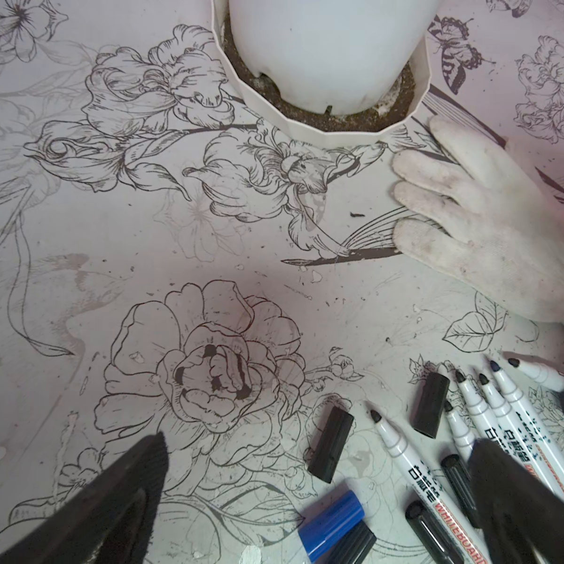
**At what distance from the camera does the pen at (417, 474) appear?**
The pen at (417, 474) has a depth from the camera of 17.6 cm.

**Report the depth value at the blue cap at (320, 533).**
The blue cap at (320, 533) appears at a camera distance of 15.8 cm.

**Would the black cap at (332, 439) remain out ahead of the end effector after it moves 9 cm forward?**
Nope

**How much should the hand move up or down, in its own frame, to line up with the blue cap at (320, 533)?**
In the tool frame, the vertical correction needed to align with the blue cap at (320, 533) is 9.1 cm down.

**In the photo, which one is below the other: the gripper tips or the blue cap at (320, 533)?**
The blue cap at (320, 533) appears below the gripper tips in the photo.

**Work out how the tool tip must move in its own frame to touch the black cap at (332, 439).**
In gripper coordinates, the offset from the fingertips to the black cap at (332, 439) is 0.7 cm to the right, 6.3 cm down and 5.3 cm forward.

